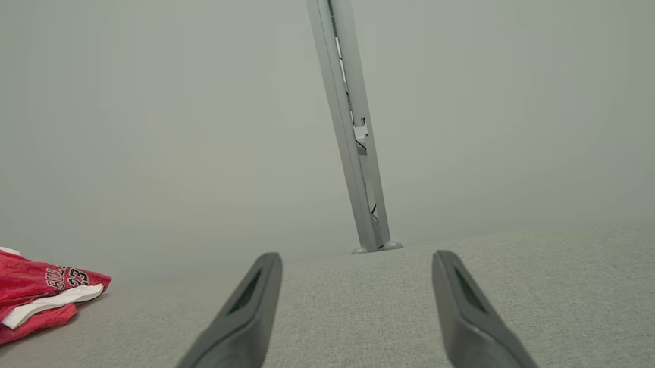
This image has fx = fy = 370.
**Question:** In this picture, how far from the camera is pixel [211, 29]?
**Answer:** It's 70.2cm away.

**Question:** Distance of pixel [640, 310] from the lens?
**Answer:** The depth is 26.6cm.

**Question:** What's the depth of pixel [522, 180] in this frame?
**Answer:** Its depth is about 70.2cm.

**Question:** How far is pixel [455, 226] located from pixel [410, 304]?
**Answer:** I'd say 45.5cm.

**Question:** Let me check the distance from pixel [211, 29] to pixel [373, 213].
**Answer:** Close to 45.1cm.

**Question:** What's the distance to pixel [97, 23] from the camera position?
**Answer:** Roughly 72.5cm.

